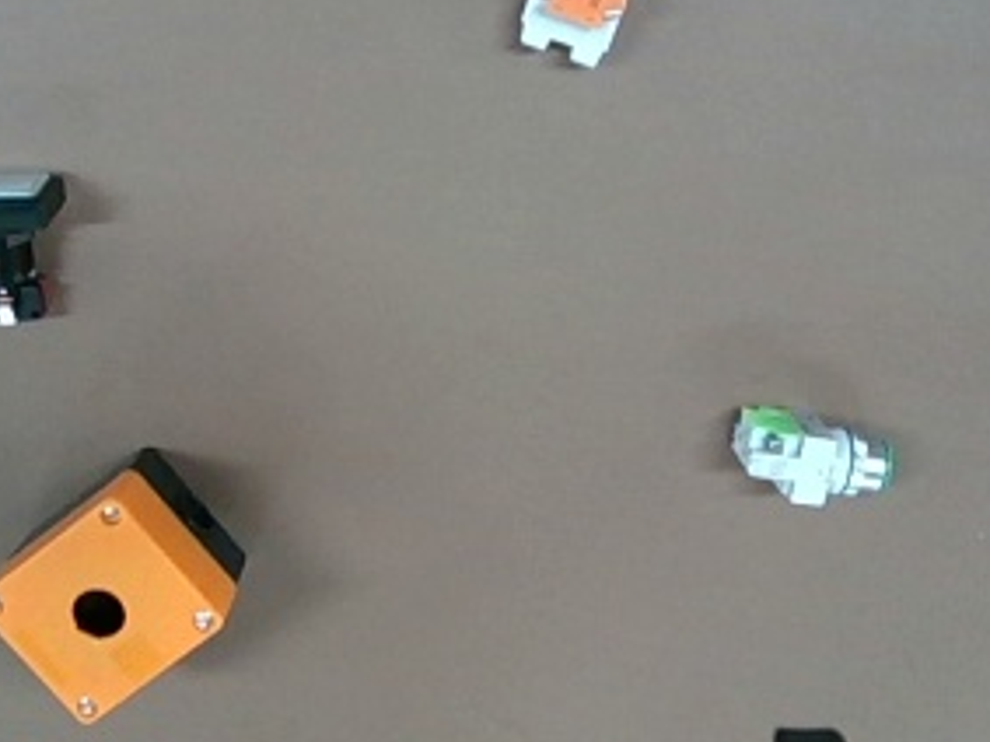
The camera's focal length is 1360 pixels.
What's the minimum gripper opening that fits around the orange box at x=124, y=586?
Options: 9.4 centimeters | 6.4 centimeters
9.4 centimeters
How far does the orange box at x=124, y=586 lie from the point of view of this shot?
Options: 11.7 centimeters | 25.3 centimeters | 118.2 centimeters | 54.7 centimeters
54.7 centimeters
